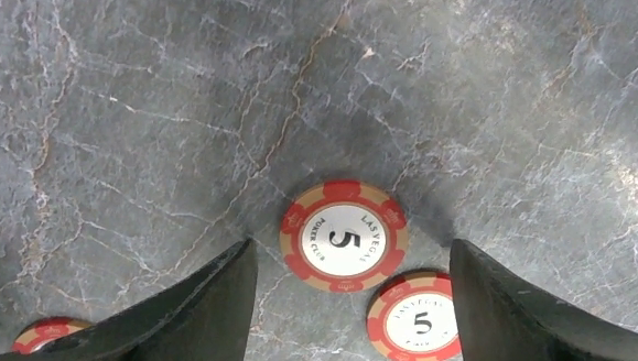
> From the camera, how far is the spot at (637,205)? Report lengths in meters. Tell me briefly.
Roughly 0.142 meters from the viewpoint.
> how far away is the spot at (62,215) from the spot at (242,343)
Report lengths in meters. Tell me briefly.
It's about 0.068 meters.
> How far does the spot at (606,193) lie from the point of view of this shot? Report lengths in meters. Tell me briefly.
Approximately 0.141 meters.
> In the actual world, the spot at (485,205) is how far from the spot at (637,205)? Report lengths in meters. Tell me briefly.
Approximately 0.049 meters.
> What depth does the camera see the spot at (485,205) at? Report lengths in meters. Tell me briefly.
That's 0.144 meters.
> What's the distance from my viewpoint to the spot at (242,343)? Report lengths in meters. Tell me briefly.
It's roughly 0.131 meters from the lens.
